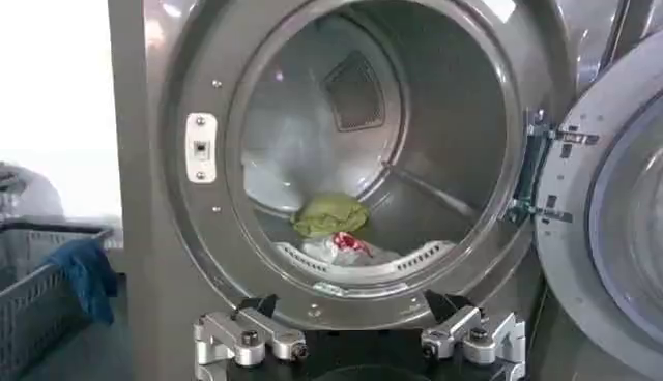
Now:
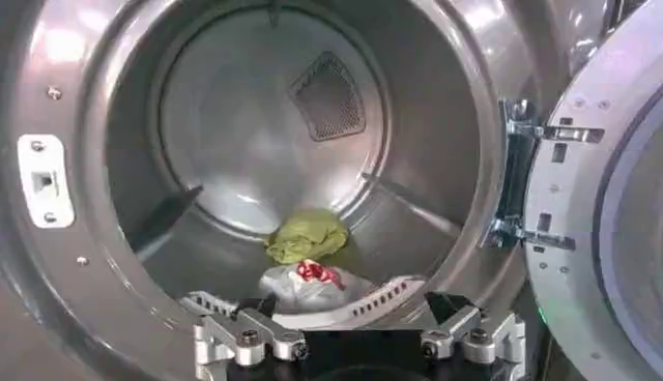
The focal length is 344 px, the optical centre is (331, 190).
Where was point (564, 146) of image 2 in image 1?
[569, 146]
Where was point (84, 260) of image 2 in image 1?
[218, 209]
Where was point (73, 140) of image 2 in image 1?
[224, 118]
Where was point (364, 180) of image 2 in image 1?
[381, 168]
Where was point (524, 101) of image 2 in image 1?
[541, 111]
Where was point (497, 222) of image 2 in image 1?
[514, 201]
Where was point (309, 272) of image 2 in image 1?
[343, 243]
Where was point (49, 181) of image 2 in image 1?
[203, 148]
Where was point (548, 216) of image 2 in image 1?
[554, 197]
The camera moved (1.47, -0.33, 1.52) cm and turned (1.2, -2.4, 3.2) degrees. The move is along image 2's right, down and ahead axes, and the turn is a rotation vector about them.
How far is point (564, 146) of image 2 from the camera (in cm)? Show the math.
Match in image 1: (569, 146)
Lens distortion: small
Without the rotation = (569, 146) rotated by (-1.2, 2.4, -3.2) degrees = (587, 138)
Disparity in x = 587 - 564 = 23 px
Pixels from centre = 587 - 331 = 256 px
Depth = (focal length * move right - pixels from centre * move ahead) / disparity = (344 * 1.47 - 256 * 1.52) / 23 = (505.68 - 389.12) / 23 = 116.56 / 23 = 5.1 cm
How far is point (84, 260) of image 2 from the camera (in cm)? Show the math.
Match in image 1: (218, 209)
Lens distortion: small
Without the rotation = (218, 209) rotated by (-1.2, 2.4, -3.2) degrees = (235, 222)
Disparity in x = 235 - 84 = 151 px
Pixels from centre = 235 - 331 = -96 px
Depth = (focal length * move right - pixels from centre * move ahead) / disparity = (344 * 1.47 - (-96) * 1.52) / 151 = (505.68 - (-145.92)) / 151 = 651.6 / 151 = 4.3 cm
